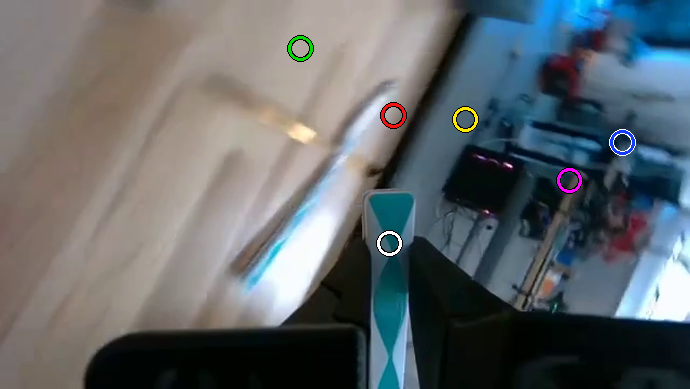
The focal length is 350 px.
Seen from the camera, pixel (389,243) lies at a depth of 0.1 m.
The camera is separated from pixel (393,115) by 0.4 m.
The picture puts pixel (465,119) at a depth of 2.7 m.
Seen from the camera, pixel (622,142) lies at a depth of 3.0 m.
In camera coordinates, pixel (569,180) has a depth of 2.9 m.
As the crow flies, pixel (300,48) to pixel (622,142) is 3.7 m.
